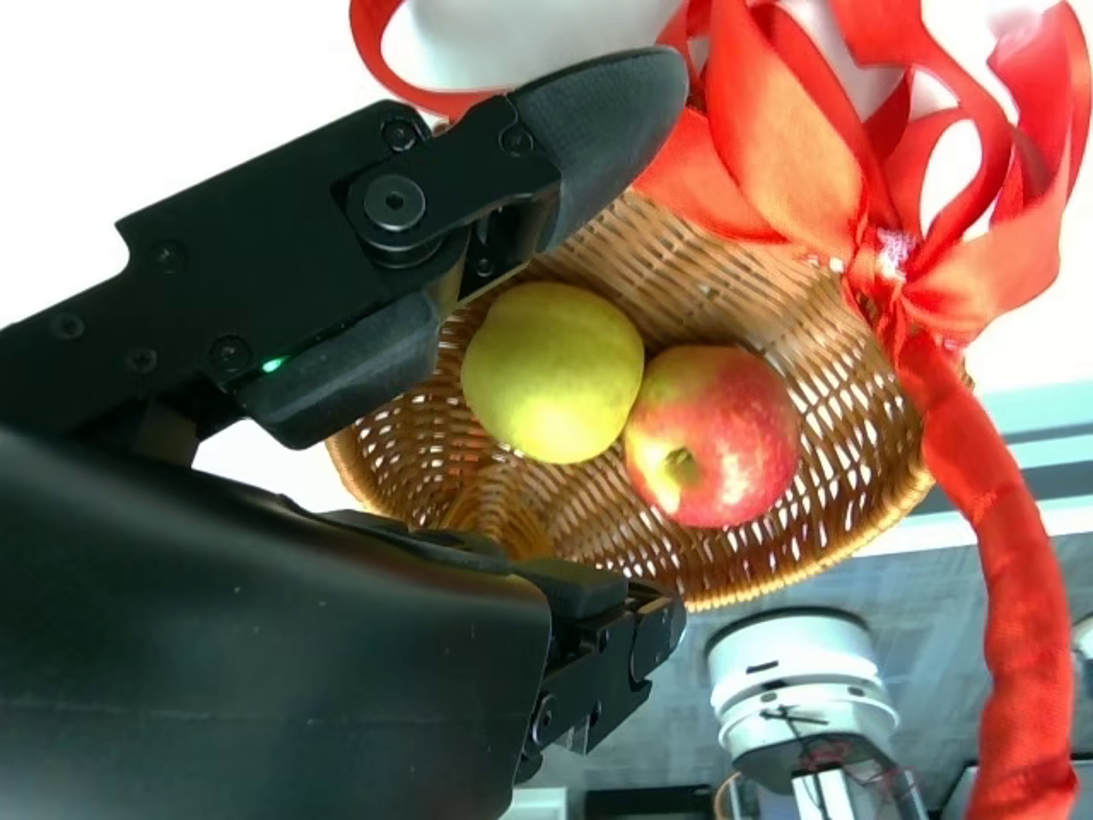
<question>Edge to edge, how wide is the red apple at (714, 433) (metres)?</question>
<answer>0.059 metres</answer>
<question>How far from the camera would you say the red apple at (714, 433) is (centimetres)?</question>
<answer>21.9 centimetres</answer>
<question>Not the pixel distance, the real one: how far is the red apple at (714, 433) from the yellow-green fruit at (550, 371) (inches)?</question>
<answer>2.2 inches</answer>
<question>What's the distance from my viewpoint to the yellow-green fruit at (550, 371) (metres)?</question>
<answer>0.216 metres</answer>
